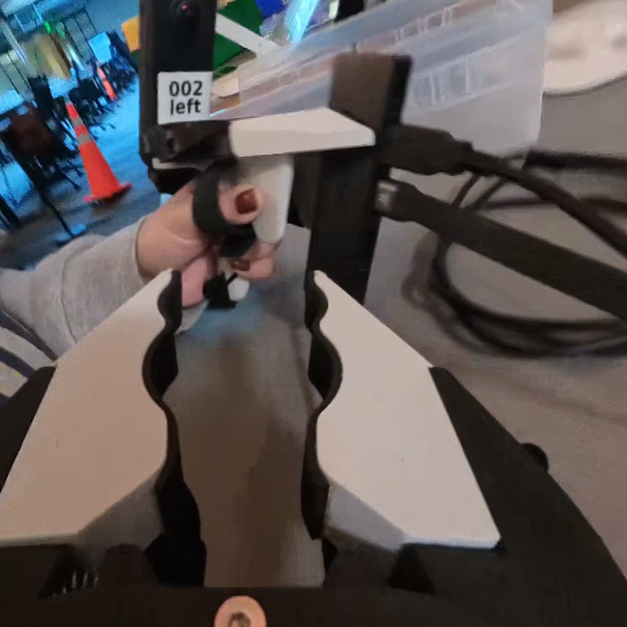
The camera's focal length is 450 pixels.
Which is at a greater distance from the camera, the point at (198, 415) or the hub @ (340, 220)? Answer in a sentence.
Out of the point at (198, 415) and the hub @ (340, 220), the one further from the camera is the point at (198, 415).

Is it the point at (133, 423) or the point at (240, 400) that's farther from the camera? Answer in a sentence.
Of the pair the point at (133, 423) and the point at (240, 400), the one farther out is the point at (240, 400).

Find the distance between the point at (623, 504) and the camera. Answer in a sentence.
Looking through the camera, the point at (623, 504) is about 16.7 cm away.

